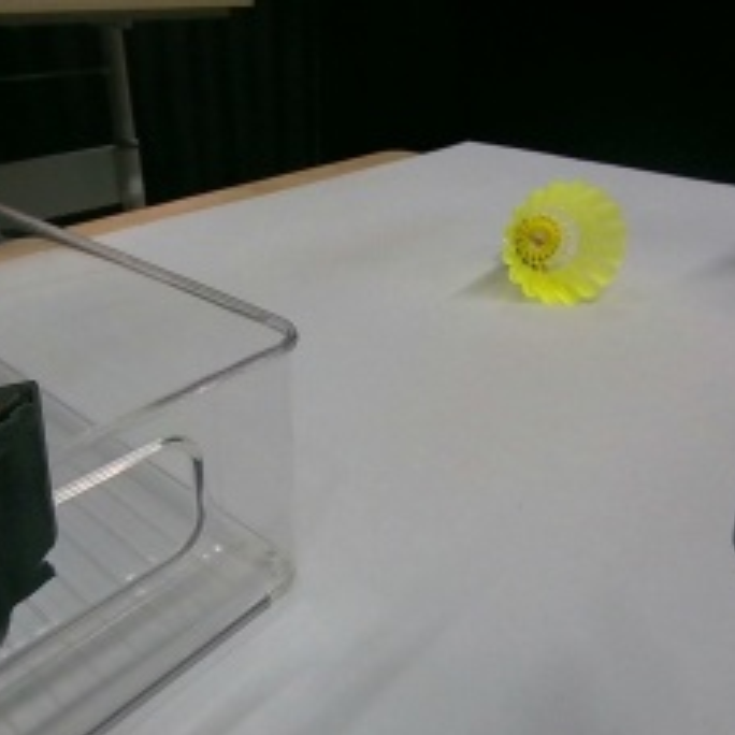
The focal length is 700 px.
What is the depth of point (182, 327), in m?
0.20
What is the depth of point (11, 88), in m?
1.43
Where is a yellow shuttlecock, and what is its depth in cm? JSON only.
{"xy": [562, 233], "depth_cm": 37.9}
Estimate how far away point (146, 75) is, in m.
1.49
